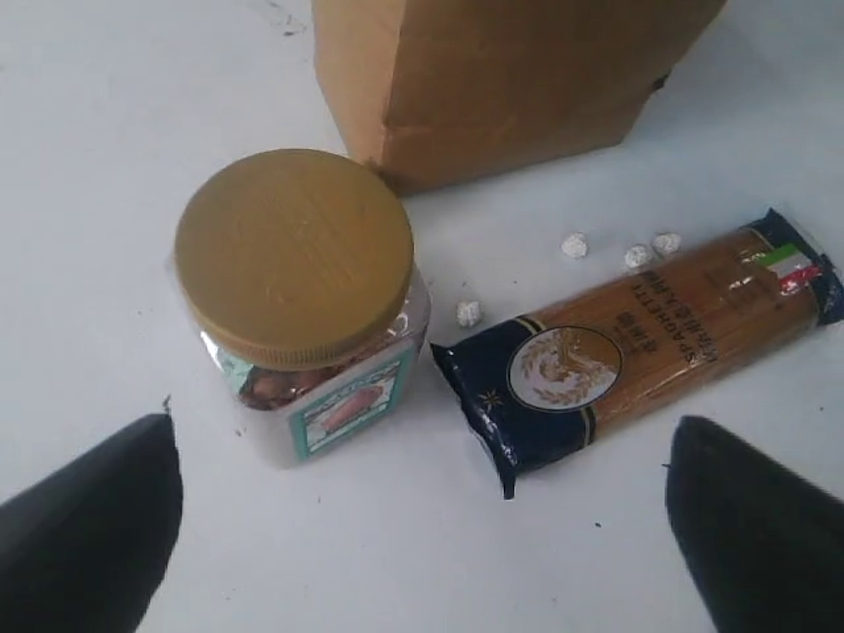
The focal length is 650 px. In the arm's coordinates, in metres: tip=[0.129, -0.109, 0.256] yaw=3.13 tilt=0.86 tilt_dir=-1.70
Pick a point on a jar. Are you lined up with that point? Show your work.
Jar: at (297, 297)
Spot straight below the gripper: (355, 578)
Offset right in the image ≈ -0.035 m
Offset up in the image ≈ 0.086 m
Image right, in the arm's axes = (cos(yaw), sin(yaw)) = (cos(3.13), sin(3.13)) = (-1.000, 0.012)
Image up, in the arm's axes = (-sin(yaw), cos(yaw)) = (-0.012, -1.000)
Move = offset right × image right + offset up × image up = -0.035 × (-1.000, 0.012) + 0.086 × (-0.012, -1.000) = (0.034, -0.086) m
New position = tip + move = (0.129, -0.109) + (0.034, -0.086) = (0.163, -0.195) m
Distance to move = √(0.034² + (-0.086)²) = 0.092 m
Lined up (within 0.02 m)? 0.092 ≥ 0.02, so no
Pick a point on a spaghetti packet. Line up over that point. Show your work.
Spaghetti packet: at (634, 348)
Spot straight below the gripper: (355, 578)
Offset right in the image ≈ 0.164 m
Offset up in the image ≈ 0.131 m
Image right, in the arm's axes = (cos(yaw), sin(yaw)) = (cos(3.13), sin(3.13)) = (-1.000, 0.012)
Image up, in the arm's axes = (-sin(yaw), cos(yaw)) = (-0.012, -1.000)
Move = offset right × image right + offset up × image up = 0.164 × (-1.000, 0.012) + 0.131 × (-0.012, -1.000) = (-0.166, -0.129) m
New position = tip + move = (0.129, -0.109) + (-0.166, -0.129) = (-0.037, -0.238) m
Distance to move = √((-0.166)² + (-0.129)²) = 0.210 m
Lined up already (within 0.02 m)? 0.210 ≥ 0.02, so no
